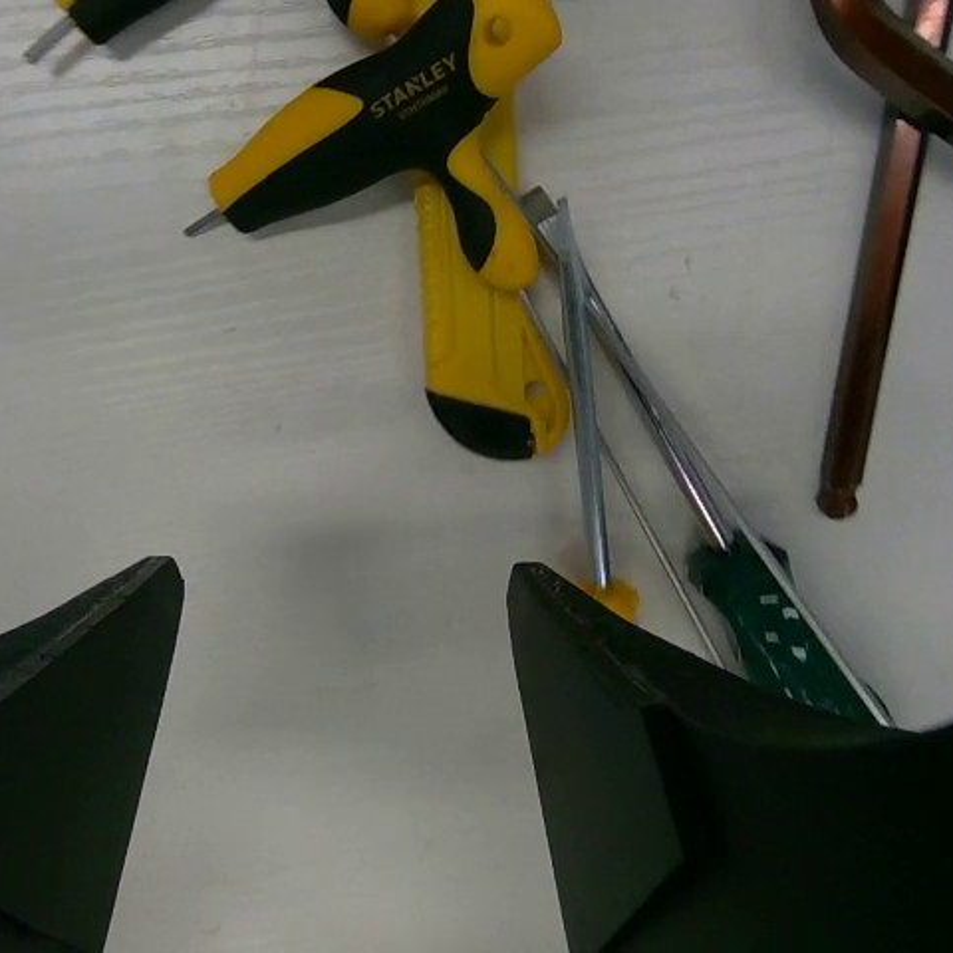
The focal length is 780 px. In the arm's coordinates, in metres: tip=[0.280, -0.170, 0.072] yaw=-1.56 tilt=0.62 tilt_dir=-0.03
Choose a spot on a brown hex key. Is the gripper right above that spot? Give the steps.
Brown hex key: at (892, 54)
Where the gripper would land: (344, 498)
Gap right in the image ≈ 0.114 m
Gap up in the image ≈ 0.102 m
Image right, in the arm's axes = (cos(yaw), sin(yaw)) = (cos(-1.56), sin(-1.56)) = (0.011, -1.000)
Image up, in the arm's axes = (-sin(yaw), cos(yaw)) = (1.000, 0.011)
Move = gap right × image right + gap up × image up = 0.114 × (0.011, -1.000) + 0.102 × (1.000, 0.011) = (0.103, -0.113) m
Target = tip + move = (0.280, -0.170) + (0.103, -0.113) = (0.383, -0.283) m
Distance to move = √(0.103² + (-0.113)²) = 0.153 m
Lined up (within 0.02 m)? 0.153 ≥ 0.02, so no
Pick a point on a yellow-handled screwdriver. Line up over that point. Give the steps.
Yellow-handled screwdriver: at (404, 110)
Where the gripper would land: (344, 498)
Gap right in the image ≈ 0.013 m
Gap up in the image ≈ 0.088 m
Image right, in the arm's axes = (cos(yaw), sin(yaw)) = (cos(-1.56), sin(-1.56)) = (0.011, -1.000)
Image up, in the arm's axes = (-sin(yaw), cos(yaw)) = (1.000, 0.011)
Move = gap right × image right + gap up × image up = 0.013 × (0.011, -1.000) + 0.088 × (1.000, 0.011) = (0.088, -0.012) m
Target = tip + move = (0.280, -0.170) + (0.088, -0.012) = (0.368, -0.182) m
Distance to move = √(0.088² + (-0.012)²) = 0.089 m
Already lined up (within 0.02 m)? 0.089 ≥ 0.02, so no
